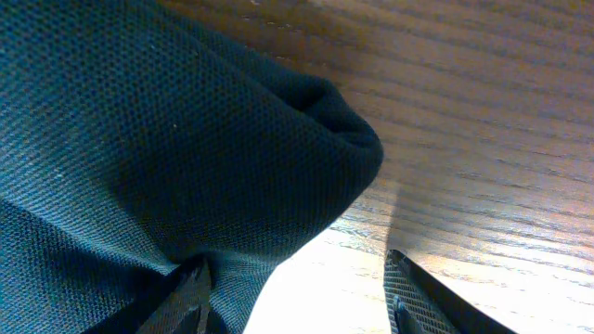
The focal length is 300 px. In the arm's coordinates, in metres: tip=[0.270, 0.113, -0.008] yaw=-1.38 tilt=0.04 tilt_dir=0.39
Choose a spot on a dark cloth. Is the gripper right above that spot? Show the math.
Dark cloth: pixel (187, 152)
Where the gripper would land: (294, 259)
Offset right in the image ≈ -0.025 m
Offset up in the image ≈ 0.045 m
Image right, in the arm's axes = (cos(yaw), sin(yaw)) = (cos(-1.38), sin(-1.38)) = (0.190, -0.982)
Image up, in the arm's axes = (-sin(yaw), cos(yaw)) = (0.982, 0.190)
Move = offset right × image right + offset up × image up = -0.025 × (0.190, -0.982) + 0.045 × (0.982, 0.190) = (0.039, 0.033) m
Goal = tip + move = (0.270, 0.113) + (0.039, 0.033) = (0.309, 0.146) m
Distance to move = √(0.039² + 0.033²) = 0.051 m
Lined up (within 0.02 m)? 0.051 ≥ 0.02, so no
